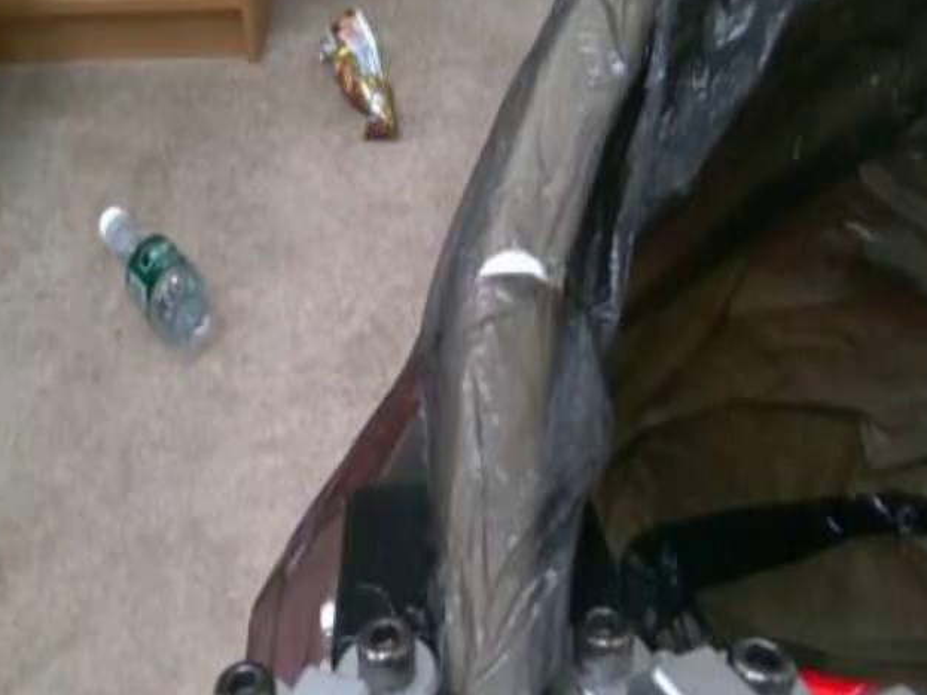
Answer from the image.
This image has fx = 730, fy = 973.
<question>How much does the bottle measure along its longest side (inches)?</question>
<answer>Approx. 6.4 inches.</answer>
